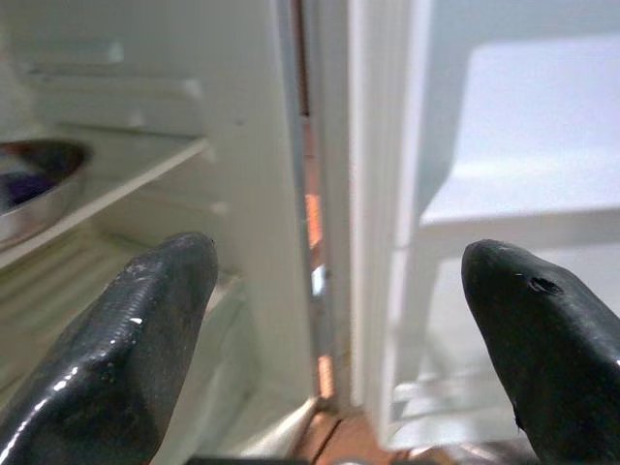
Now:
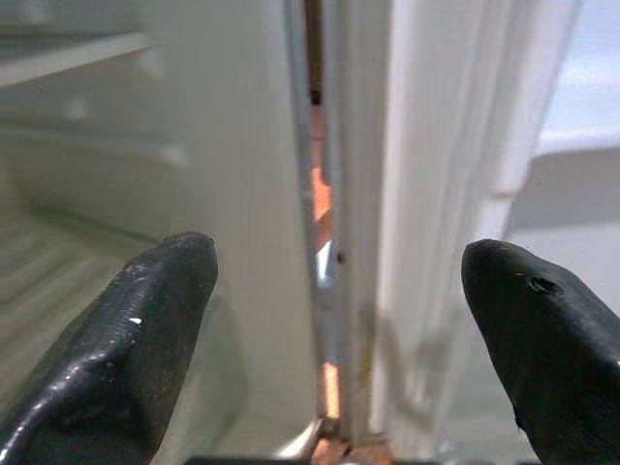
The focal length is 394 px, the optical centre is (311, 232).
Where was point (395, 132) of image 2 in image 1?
[356, 205]
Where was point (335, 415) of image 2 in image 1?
[327, 395]
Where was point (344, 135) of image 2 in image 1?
[328, 203]
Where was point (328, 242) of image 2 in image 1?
[319, 266]
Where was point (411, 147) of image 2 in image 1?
[365, 214]
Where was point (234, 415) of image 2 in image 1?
[250, 393]
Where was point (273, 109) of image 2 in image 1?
[285, 186]
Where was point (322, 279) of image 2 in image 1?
[316, 291]
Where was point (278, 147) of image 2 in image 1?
[287, 207]
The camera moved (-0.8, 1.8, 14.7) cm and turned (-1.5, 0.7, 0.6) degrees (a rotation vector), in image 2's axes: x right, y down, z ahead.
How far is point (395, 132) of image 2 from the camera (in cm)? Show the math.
Match in image 1: (356, 205)
Lens distortion: small
Without the rotation = (356, 205) rotated by (1.5, -0.7, -0.6) degrees = (351, 194)
Parallax in y = 194 - 132 = 62 px
Pixels from centre = 194 - 232 = -38 px
Depth = (focal length * move down - pixels from centre * move ahead) / parallax = (394 * 1.8 - (-38) * 14.7) / 62 = (709.2 - (-558.6)) / 62 = 1267.8 / 62 = 20.4 cm
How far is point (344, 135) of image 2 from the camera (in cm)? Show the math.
Match in image 1: (328, 203)
Lens distortion: small
Without the rotation = (328, 203) rotated by (1.5, -0.7, -0.6) degrees = (323, 192)
Parallax in y = 192 - 135 = 57 px
Pixels from centre = 192 - 232 = -40 px
Depth = (focal length * move down - pixels from centre * move ahead) / parallax = (394 * 1.8 - (-40) * 14.7) / 57 = (709.2 - (-588)) / 57 = 1297.2 / 57 = 22.8 cm
